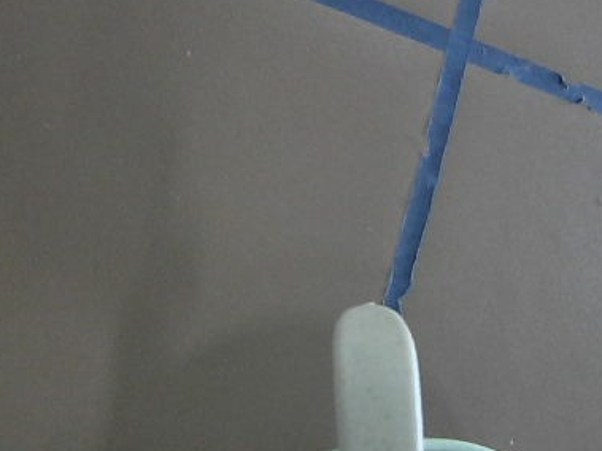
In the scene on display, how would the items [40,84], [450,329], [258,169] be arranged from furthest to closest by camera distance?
[450,329] > [258,169] > [40,84]

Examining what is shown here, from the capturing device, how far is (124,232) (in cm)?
24.8

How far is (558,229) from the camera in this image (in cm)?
29.8

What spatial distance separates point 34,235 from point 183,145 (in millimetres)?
56

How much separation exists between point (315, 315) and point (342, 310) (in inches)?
0.41

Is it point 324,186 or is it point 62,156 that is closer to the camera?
point 62,156

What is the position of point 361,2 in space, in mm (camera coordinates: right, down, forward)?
(23, -84, 274)

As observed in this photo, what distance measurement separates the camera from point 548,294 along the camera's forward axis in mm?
296

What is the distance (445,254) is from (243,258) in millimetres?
79

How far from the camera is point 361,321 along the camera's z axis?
0.161m

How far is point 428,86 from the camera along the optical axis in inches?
11.07

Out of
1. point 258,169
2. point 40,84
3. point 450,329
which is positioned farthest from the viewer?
point 450,329

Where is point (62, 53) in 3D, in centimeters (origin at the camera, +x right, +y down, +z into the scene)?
(-7.8, -5.7, 24.3)

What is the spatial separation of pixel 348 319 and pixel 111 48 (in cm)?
13.7

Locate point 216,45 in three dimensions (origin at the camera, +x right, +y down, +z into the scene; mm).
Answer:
(-29, -63, 258)

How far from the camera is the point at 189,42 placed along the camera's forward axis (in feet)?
0.836

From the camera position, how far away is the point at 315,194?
267mm

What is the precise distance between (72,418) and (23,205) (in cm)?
7.0

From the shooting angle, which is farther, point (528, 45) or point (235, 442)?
point (528, 45)

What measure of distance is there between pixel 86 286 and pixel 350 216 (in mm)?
94

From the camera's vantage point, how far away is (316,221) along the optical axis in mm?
267

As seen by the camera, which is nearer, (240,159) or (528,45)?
(240,159)

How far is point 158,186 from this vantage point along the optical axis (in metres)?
0.251
